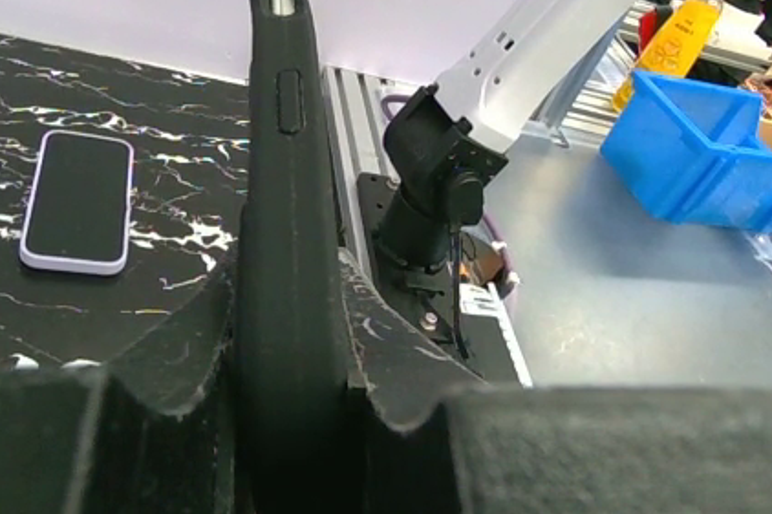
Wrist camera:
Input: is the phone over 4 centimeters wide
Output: Yep.
